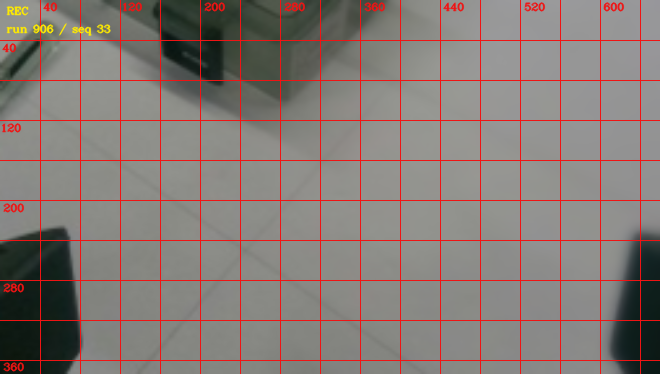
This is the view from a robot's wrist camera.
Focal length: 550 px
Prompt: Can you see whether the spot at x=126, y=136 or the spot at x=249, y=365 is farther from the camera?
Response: Between the spot at x=126, y=136 and the spot at x=249, y=365, the object deeper in the scene is the spot at x=126, y=136.

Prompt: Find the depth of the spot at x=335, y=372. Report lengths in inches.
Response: The spot at x=335, y=372 lies at roughly 6.2 inches from the camera.

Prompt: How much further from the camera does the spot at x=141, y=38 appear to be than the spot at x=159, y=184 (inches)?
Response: From the camera, the spot at x=141, y=38 is more distant than the spot at x=159, y=184 by 1.4 inches.

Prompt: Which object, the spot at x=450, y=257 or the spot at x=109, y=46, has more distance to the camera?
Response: Between the spot at x=450, y=257 and the spot at x=109, y=46, the more distant from the lens is the spot at x=109, y=46.

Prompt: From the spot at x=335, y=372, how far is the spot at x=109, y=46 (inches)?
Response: The estimated distance from the spot at x=109, y=46 to the spot at x=335, y=372 is 6.2 inches.

